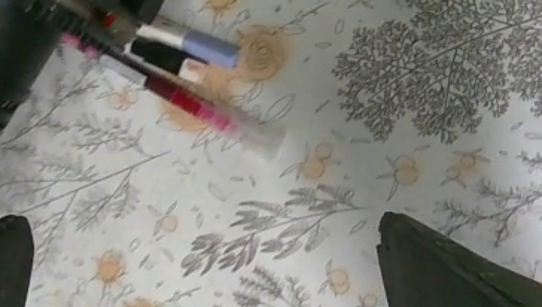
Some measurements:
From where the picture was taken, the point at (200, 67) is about 346 mm away.
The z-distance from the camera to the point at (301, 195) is 352 mm.
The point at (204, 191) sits 363 mm from the camera.
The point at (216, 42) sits 344 mm from the camera.
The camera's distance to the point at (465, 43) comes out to 327 mm.
